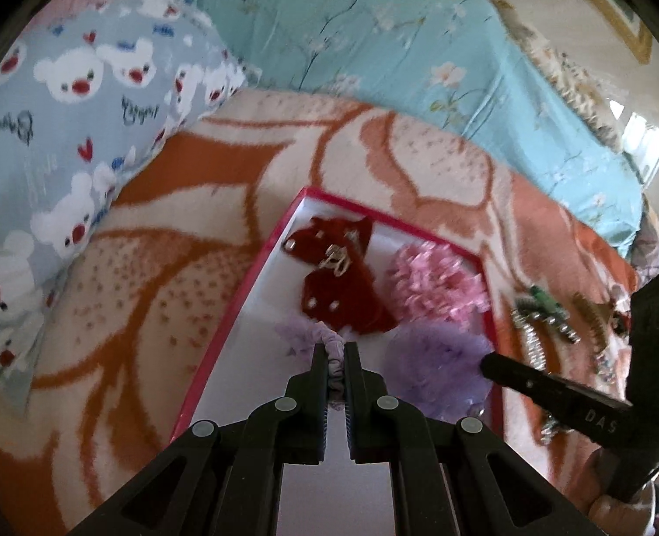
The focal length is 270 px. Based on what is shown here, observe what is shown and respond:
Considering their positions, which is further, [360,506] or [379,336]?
[379,336]

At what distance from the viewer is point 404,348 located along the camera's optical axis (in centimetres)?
18.7

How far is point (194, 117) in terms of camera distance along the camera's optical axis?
1.026 ft

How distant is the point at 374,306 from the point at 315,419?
13.2 centimetres

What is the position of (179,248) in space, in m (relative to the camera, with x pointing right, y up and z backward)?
(-0.131, 0.019, -0.210)

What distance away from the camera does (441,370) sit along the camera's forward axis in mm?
169

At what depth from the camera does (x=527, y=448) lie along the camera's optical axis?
0.164m

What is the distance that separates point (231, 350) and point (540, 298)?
37.9 cm

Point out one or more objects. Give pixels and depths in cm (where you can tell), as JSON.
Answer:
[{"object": "pink flower scrunchie", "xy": [436, 280], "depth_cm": 21.8}, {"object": "red-rimmed white box", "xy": [239, 307], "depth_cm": 17.2}, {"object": "green clip", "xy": [547, 302], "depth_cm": 27.5}, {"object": "lilac scrunchie", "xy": [307, 335]}, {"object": "bear-print pillow", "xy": [68, 127]}, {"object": "blue quilt", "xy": [418, 57], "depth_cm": 32.9}]

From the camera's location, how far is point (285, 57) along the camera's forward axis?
35.2cm

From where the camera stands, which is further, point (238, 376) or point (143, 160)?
point (143, 160)

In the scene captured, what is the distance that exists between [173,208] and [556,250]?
0.619 m

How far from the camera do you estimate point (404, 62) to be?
34.1cm

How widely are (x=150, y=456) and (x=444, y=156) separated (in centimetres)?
51.6

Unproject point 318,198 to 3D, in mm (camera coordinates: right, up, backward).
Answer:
(-12, 72, -274)

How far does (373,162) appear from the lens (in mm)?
357

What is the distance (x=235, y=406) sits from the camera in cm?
14.1

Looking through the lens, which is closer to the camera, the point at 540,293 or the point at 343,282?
the point at 343,282
